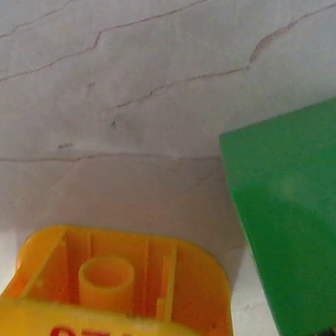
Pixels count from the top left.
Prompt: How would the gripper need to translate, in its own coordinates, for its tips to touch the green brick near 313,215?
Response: right by 31 mm / up by 36 mm / back by 16 mm

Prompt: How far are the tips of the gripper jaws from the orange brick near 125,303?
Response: roughly 7 mm

